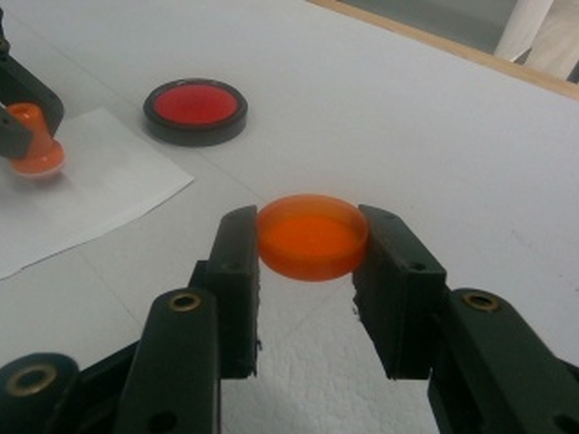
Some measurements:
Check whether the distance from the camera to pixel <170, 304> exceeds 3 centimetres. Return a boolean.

True

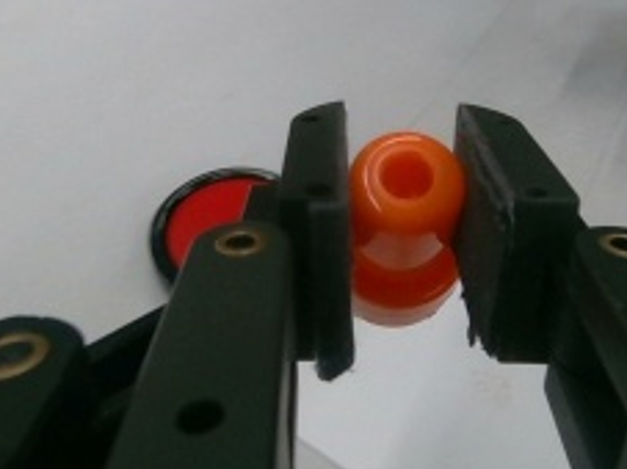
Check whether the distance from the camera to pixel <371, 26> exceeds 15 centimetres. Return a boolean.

True

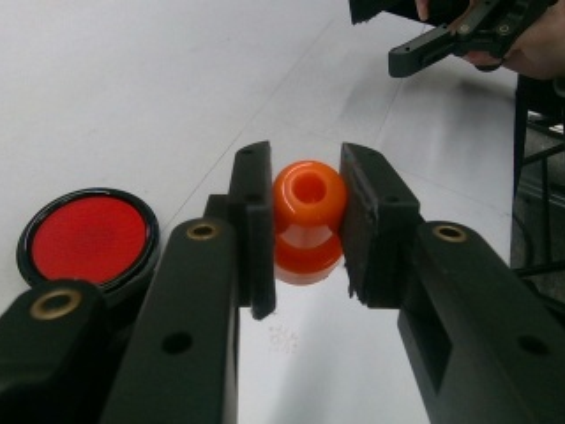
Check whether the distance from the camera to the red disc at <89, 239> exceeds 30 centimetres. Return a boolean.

False

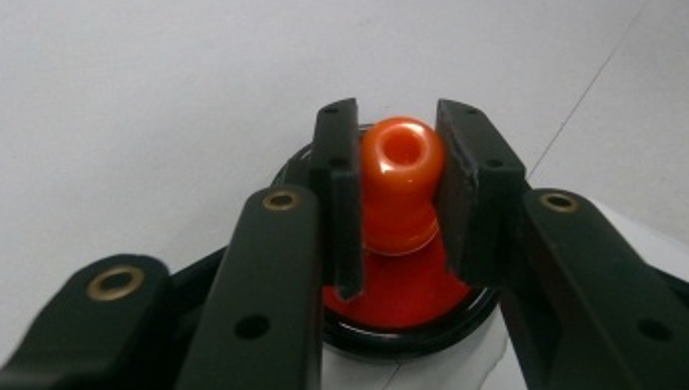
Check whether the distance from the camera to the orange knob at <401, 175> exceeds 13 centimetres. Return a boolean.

False

